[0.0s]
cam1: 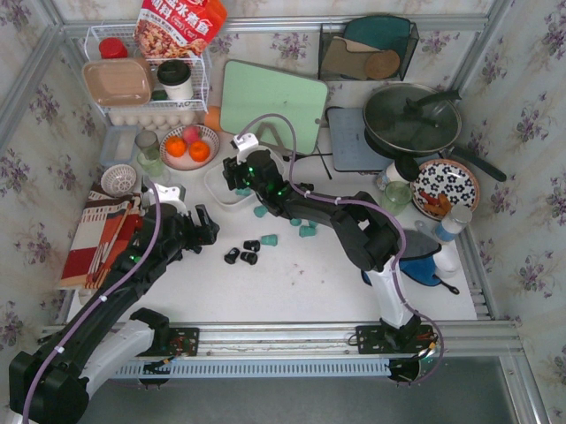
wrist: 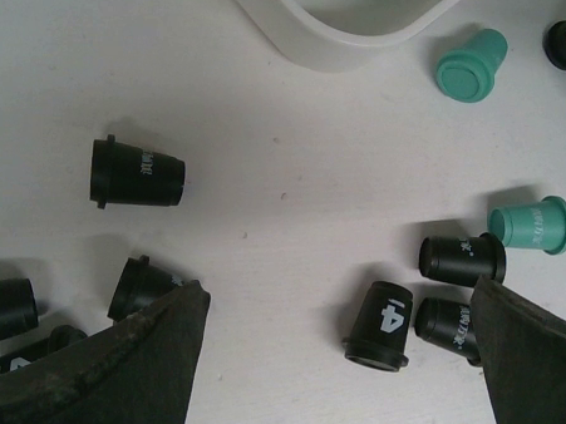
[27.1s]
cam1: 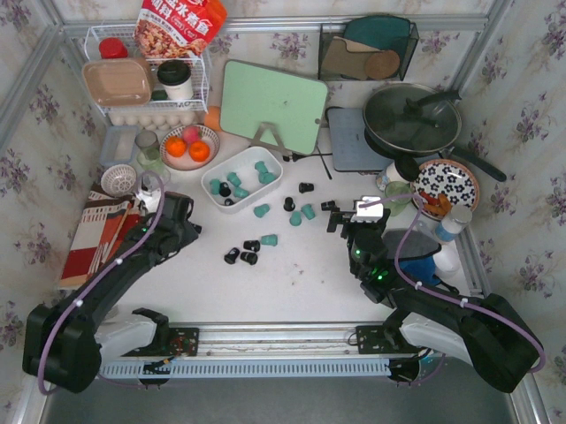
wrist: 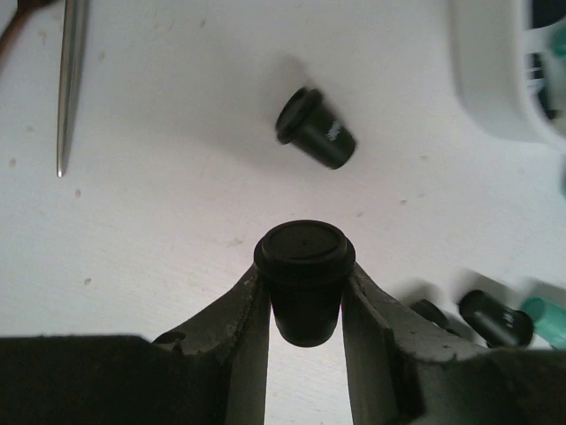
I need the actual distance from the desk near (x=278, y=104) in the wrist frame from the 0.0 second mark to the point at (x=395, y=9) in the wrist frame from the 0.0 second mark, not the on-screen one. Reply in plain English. ~102 mm
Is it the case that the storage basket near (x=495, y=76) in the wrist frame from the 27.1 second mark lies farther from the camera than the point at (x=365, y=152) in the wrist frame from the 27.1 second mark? No
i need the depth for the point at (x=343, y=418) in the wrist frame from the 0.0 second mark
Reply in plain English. The camera is 273 mm from the point at (x=343, y=418) in the wrist frame from the 0.0 second mark.
